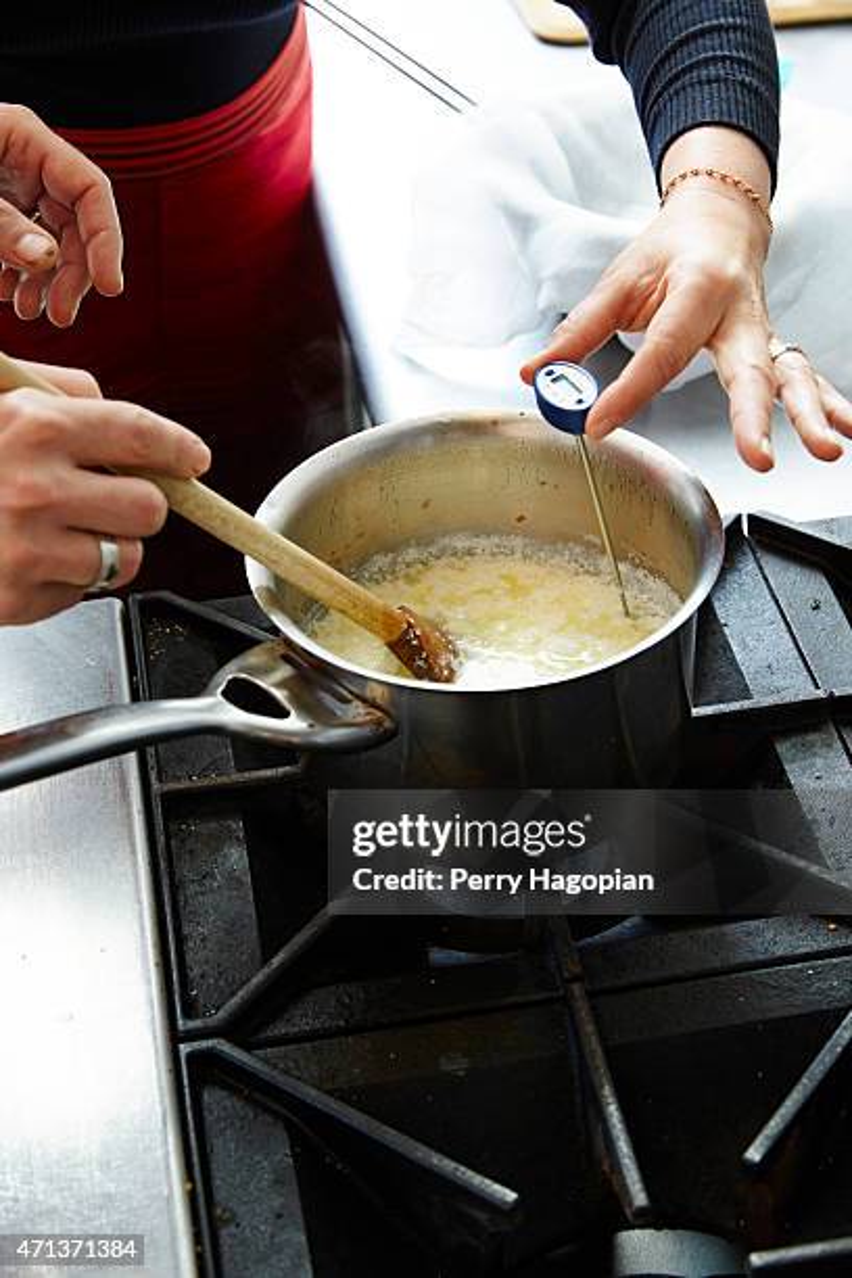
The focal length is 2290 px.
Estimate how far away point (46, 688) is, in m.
1.036
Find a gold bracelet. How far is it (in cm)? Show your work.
Position in the image: (727, 182)
Edges: (673, 178), (767, 207)
Span in pixels = √((767 − 673)² + (207 − 178)²) = 98 px
Real span ≈ 4.8 cm
Distance = focal length × real span / span in pixels = 2290 × 4.8 / 98 = 112.2 cm
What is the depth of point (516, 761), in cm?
88.5
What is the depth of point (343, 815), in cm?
92.7
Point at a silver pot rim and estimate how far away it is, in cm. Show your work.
Position in the image: (479, 418)
Edges: (245, 560), (721, 548)
Span in pixels = √((721 − 245)² + (560 − 548)²) = 476 px
Real span ≈ 20.4 cm
Distance = focal length × real span / span in pixels = 2290 × 20.4 / 476 = 98.1 cm
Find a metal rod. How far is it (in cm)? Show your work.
Position in the image: (602, 523)
Edges: (579, 435), (627, 614)
Span in pixels = √((627 − 579)² + (614 − 435)²) = 185 px
Real span ≈ 8.2 cm
Distance = focal length × real span / span in pixels = 2290 × 8.2 / 185 = 101.5 cm
